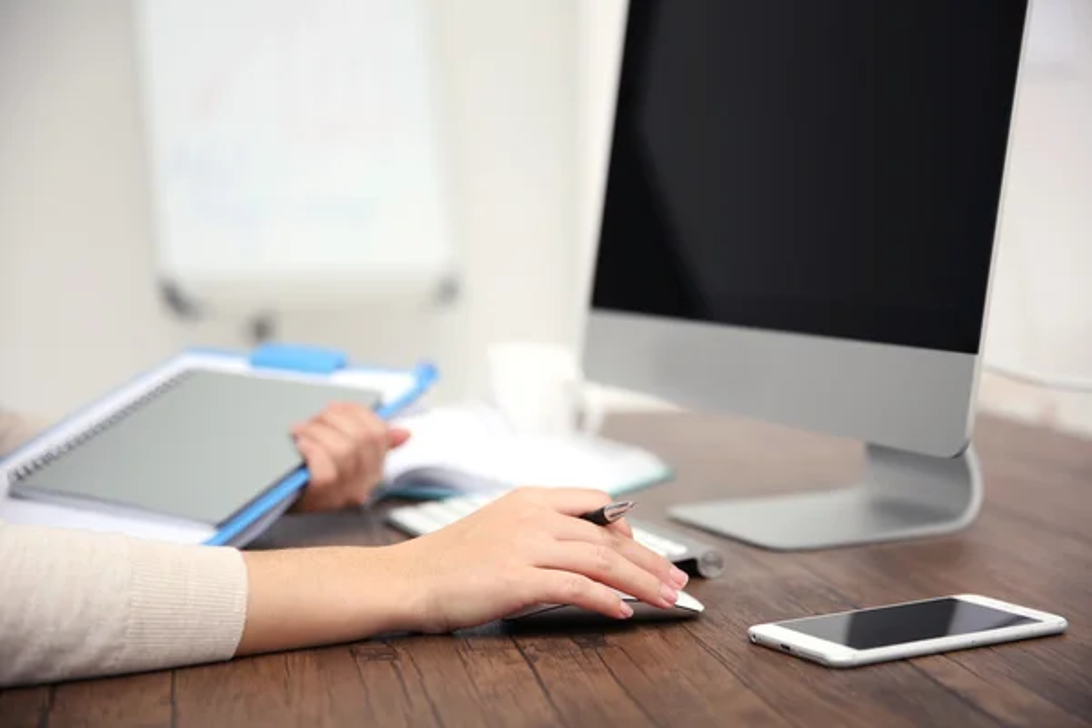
- Is it the white smartphone seen at (905, 630) or the open book that's farther from the camera?
- The open book.
- Is it the monitor stand or the computer mouse that's farther from the camera?
- The monitor stand.
- Is it the spot at pixel (632, 137) or the notepad seen at (186, 446) that's farther from the camera?
- The spot at pixel (632, 137).
- Is it the spot at pixel (252, 403) or the spot at pixel (508, 554) that's farther from the camera?
- The spot at pixel (252, 403).
- i need the depth for the spot at pixel (357, 419)
Measure in centimeters.
- 108.4 cm.
- Roughly how far is the white smartphone seen at (905, 630) from the monitor stand seen at (854, 506) in the actual scene, in centimeters?
- 24.9 cm.
